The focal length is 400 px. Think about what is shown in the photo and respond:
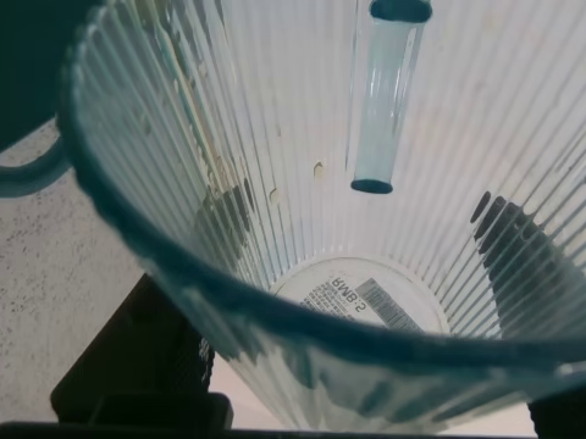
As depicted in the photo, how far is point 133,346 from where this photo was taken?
0.251ft

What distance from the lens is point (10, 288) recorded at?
0.281 m

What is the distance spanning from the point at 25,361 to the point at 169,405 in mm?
345

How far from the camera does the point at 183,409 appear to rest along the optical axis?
0.064 m

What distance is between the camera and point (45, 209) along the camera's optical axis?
280 mm

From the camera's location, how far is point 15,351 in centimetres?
31.6

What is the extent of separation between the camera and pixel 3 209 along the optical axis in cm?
24.4

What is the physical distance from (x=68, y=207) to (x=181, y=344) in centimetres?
26.7

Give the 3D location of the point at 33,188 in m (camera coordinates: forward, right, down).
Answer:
(0.136, -0.085, -0.010)

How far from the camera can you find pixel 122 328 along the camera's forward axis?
80mm

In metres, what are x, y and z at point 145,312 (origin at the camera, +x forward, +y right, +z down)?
(0.084, -0.030, 0.019)

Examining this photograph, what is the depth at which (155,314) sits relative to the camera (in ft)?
0.278

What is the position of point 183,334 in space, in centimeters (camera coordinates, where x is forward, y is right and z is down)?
(8.2, -2.2, 2.3)

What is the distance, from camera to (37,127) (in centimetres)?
13.3

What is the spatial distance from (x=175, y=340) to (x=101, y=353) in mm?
13

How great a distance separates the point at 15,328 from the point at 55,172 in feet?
0.729

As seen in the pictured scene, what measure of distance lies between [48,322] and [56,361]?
0.066 meters
